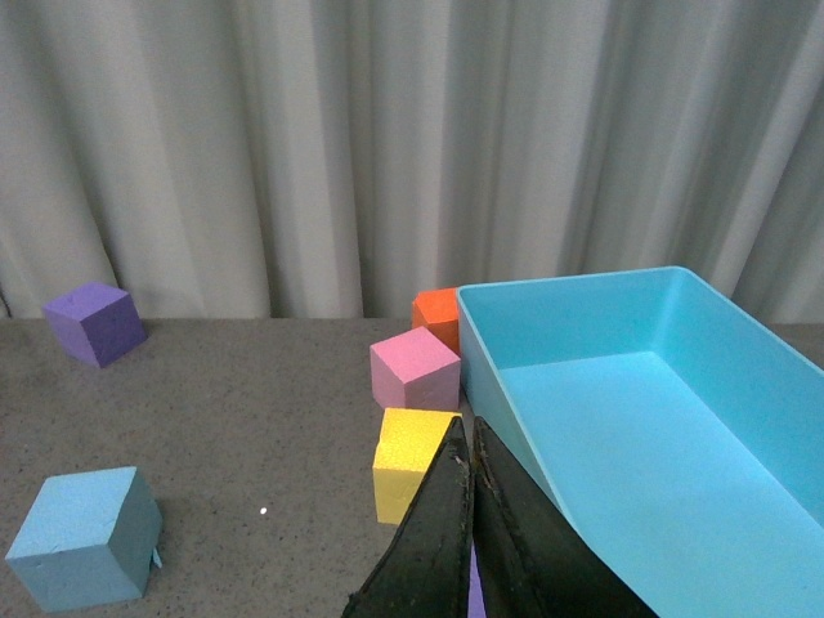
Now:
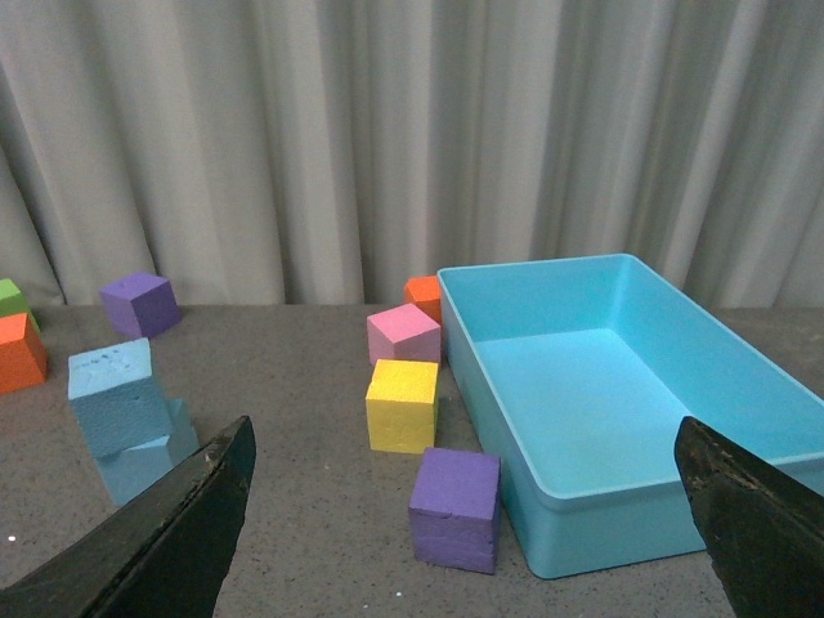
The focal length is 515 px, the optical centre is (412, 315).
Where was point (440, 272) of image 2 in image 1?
[460, 290]
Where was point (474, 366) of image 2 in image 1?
[512, 424]
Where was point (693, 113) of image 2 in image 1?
[760, 96]
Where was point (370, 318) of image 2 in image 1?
[373, 347]
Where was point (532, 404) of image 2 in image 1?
[573, 456]
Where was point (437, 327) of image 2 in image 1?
[455, 360]
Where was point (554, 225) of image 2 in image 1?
[585, 227]
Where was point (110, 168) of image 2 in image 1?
[51, 157]
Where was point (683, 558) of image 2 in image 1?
out of view
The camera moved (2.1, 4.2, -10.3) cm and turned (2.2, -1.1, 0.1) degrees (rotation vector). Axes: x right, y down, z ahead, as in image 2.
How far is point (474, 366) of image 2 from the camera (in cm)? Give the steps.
Same point in image 1: (512, 424)
Lens distortion: small
With the camera's turn undone = (512, 424) rotated by (-2.2, 1.1, -0.1) degrees = (523, 445)
Parallax in y = 445 − 366 = 79 px
Pixels from centre = 445 − 315 = 130 px
Depth = (focal length × move down − pixels from centre × move ahead) ÷ parallax = (515 × 4.2 − 130 × (-10.3)) ÷ 79 = (2163 − (-1339)) ÷ 79 = 3502 ÷ 79 = 44.3 cm
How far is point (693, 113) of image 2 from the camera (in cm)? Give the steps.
Same point in image 1: (760, 96)
Lens distortion: small
With the camera's turn undone = (760, 96) rotated by (-2.2, 1.1, -0.1) degrees = (769, 116)
Parallax in x = 769 − 693 = 76 px
Pixels from centre = 769 − 412 = 357 px
Depth = (focal length × move right − pixels from centre × move ahead) ÷ parallax = (515 × 2.1 − 357 × (-10.3)) ÷ 76 = (1081.5 − (-3677.1)) ÷ 76 = 4758.6 ÷ 76 = 62.6 cm
